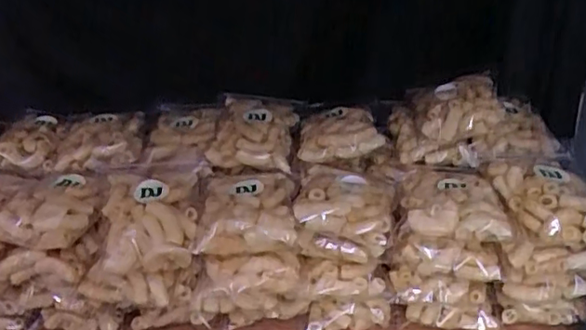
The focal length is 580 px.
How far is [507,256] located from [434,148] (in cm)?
13.6

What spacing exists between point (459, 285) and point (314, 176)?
0.517 ft

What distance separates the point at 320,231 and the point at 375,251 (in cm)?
5.2

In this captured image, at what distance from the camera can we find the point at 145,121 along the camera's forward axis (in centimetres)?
65.7

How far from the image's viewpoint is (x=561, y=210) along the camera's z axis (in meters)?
0.452

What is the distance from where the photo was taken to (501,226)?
0.437 metres

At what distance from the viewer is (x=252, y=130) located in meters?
0.579

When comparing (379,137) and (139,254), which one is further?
(379,137)

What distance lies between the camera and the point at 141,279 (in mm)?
479

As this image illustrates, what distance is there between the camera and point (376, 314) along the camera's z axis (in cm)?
52.4

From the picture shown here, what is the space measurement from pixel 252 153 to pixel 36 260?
0.209m

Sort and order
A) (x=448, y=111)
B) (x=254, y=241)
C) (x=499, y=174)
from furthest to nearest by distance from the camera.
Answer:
(x=448, y=111) > (x=499, y=174) > (x=254, y=241)

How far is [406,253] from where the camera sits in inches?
19.17

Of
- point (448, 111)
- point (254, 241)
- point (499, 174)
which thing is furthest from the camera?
point (448, 111)

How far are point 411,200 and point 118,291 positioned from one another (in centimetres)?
25.5

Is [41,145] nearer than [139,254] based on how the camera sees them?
No

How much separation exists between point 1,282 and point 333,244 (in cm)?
27.9

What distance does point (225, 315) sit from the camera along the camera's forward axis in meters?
0.523

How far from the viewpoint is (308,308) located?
527 mm

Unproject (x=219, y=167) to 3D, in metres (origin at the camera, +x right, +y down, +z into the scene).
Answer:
(-0.072, 0.003, 0.568)

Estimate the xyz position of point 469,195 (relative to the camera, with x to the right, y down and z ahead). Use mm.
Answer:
(146, 26, 486)

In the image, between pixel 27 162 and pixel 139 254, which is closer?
pixel 139 254

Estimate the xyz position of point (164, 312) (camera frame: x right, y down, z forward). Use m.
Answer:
(-0.117, 0.134, 0.531)
